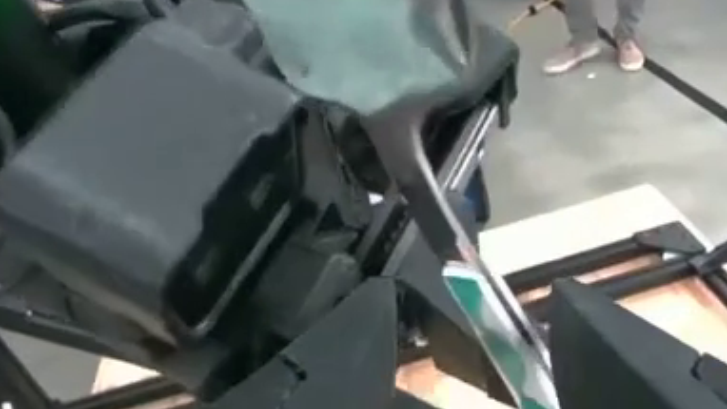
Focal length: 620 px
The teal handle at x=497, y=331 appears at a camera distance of 13.9 cm.
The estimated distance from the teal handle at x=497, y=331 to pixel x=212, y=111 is 7.8 cm.
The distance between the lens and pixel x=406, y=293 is 15.5 cm.
